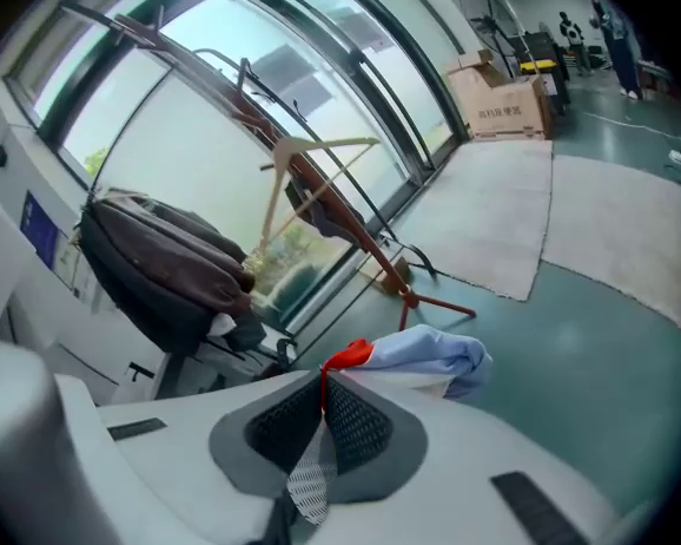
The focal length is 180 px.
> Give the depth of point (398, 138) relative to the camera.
48.8 in
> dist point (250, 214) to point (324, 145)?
32.6 in
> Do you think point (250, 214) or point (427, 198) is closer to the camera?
point (250, 214)
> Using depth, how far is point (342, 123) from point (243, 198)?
33.7 in
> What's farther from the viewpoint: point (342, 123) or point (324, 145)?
point (342, 123)
